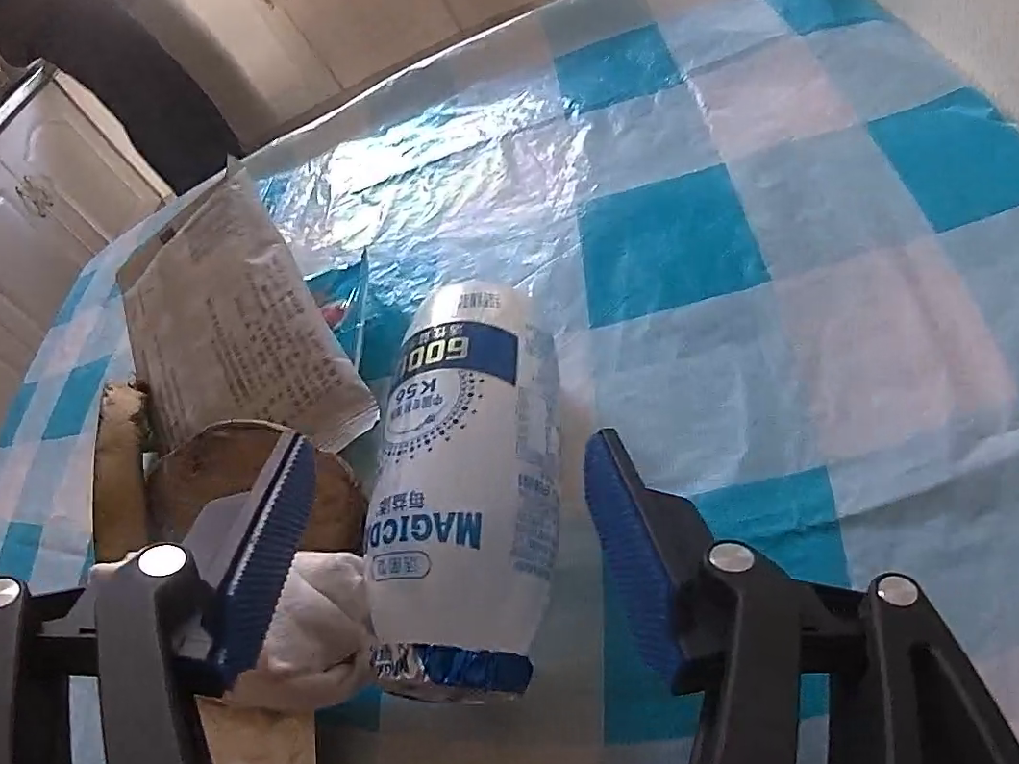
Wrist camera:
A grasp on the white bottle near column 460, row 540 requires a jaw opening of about 3.8 centimetres.
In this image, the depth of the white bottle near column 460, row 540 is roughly 10.4 centimetres.
